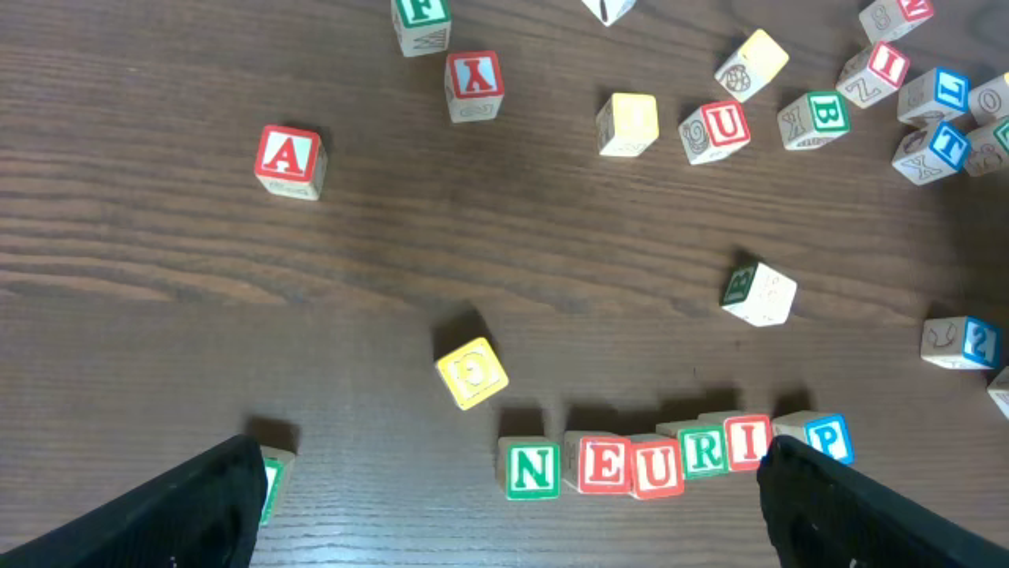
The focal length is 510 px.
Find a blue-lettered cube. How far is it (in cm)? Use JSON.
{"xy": [962, 340], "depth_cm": 34.4}
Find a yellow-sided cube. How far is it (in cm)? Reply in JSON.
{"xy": [470, 369], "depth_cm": 27.8}
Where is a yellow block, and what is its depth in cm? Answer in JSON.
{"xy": [762, 52], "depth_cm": 34.7}
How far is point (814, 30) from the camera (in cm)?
39.9
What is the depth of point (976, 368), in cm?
37.9
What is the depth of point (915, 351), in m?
0.37
